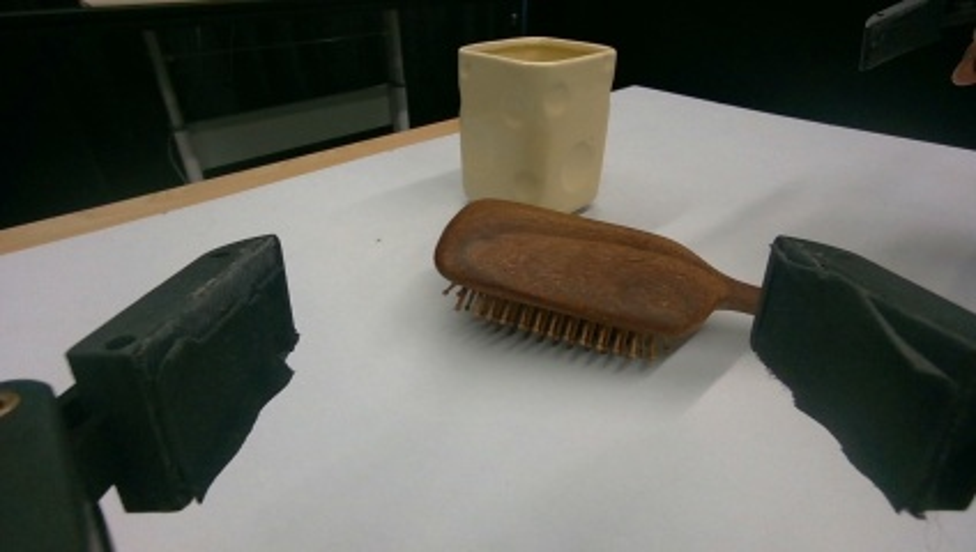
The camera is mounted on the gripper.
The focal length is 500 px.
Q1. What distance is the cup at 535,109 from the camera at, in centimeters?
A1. 29.5 centimeters.

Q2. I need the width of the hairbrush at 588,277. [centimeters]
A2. 6.4 centimeters.

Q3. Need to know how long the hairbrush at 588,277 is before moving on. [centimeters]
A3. 12.6 centimeters.

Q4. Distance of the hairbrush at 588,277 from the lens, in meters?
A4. 0.224 meters.

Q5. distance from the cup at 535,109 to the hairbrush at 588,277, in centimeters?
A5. 12.3 centimeters.

